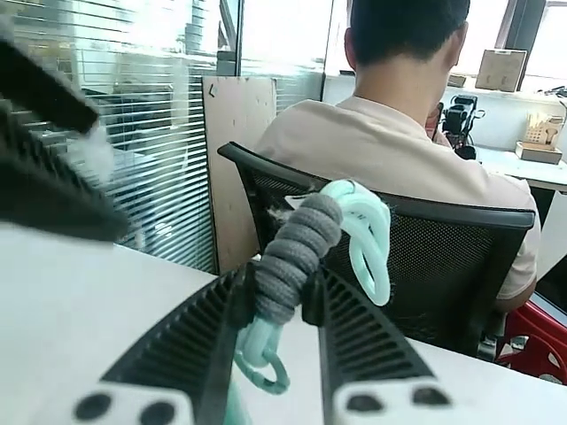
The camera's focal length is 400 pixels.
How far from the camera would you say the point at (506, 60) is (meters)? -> The depth is 2.384 meters.
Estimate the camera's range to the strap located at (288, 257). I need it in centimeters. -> It's about 13.0 centimeters away.
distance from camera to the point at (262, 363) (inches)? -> About 5.0 inches.
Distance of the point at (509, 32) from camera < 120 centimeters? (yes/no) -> No
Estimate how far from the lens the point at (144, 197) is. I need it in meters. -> Close to 1.214 meters.
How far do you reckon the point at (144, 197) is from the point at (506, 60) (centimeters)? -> About 224.8 centimeters.
